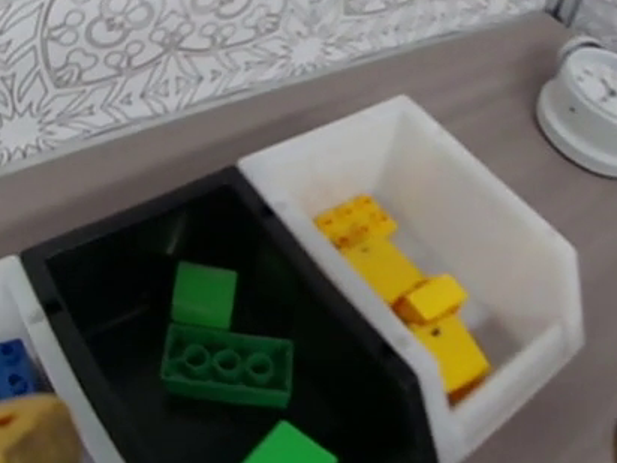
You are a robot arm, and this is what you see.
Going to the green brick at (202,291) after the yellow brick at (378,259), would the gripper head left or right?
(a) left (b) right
(a)
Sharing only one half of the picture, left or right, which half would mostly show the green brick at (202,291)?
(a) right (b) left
(b)
